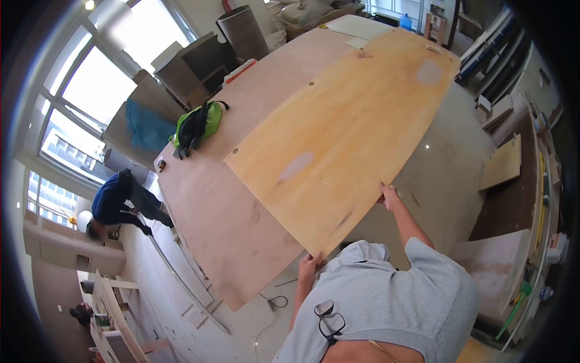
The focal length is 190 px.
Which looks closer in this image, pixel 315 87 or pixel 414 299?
pixel 414 299

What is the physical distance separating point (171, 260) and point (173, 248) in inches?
5.47

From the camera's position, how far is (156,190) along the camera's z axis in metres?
2.275

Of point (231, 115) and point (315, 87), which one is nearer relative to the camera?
point (315, 87)

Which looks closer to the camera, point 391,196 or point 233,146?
point 391,196

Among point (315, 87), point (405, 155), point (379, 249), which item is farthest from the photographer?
point (315, 87)

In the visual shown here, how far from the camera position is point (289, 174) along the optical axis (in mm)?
806

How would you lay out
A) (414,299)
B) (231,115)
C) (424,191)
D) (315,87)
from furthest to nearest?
(424,191)
(231,115)
(315,87)
(414,299)

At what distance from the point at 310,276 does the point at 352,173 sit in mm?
434

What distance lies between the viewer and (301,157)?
0.812 m

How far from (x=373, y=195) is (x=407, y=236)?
265mm

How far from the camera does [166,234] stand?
1768 millimetres

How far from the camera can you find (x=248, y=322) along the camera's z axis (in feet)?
4.386

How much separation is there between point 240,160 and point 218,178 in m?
0.154

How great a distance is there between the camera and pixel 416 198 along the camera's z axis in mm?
1373

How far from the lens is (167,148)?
1.116 m

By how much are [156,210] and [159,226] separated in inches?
8.44

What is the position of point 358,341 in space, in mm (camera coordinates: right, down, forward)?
(75, 174, 151)

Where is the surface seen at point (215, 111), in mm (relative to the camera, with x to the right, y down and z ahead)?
(-485, -496, 1015)

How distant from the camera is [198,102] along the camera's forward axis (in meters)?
1.438

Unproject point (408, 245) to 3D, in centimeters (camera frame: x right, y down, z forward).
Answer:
(26.3, 12.4, 34.8)

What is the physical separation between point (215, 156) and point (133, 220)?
282.0 centimetres

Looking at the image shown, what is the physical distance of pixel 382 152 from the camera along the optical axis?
72.1 centimetres
